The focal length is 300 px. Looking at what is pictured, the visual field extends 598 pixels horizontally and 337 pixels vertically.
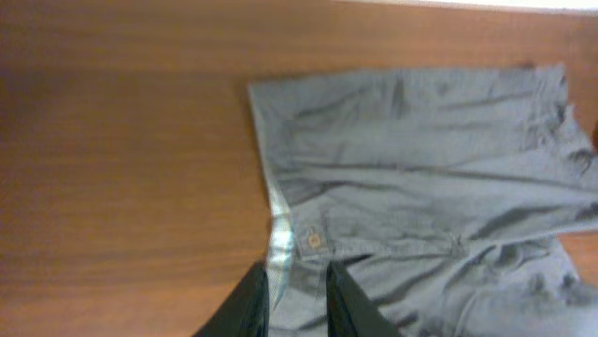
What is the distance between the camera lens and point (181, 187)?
0.379 meters

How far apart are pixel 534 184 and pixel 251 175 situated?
16.69 inches

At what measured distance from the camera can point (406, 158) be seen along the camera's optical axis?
0.437 meters

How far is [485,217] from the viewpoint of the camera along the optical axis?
0.429 metres

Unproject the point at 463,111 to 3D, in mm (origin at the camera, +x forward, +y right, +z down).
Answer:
(475, 257, -90)

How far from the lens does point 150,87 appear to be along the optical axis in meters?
0.412

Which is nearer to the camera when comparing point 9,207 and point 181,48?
point 9,207

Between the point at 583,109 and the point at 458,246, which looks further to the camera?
the point at 583,109

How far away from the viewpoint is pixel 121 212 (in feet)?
1.184

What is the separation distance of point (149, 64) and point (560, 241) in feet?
2.097

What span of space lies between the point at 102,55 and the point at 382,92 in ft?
1.327

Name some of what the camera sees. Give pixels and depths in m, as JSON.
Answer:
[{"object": "shorts", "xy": [420, 168], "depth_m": 0.436}]

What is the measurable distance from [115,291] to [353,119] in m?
0.369

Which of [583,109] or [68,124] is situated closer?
[68,124]

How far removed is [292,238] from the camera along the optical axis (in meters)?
0.381

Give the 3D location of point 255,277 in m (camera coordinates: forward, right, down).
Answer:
(0.082, -0.012, 0.029)

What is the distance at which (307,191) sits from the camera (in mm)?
402

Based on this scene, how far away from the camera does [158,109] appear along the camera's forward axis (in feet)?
1.326
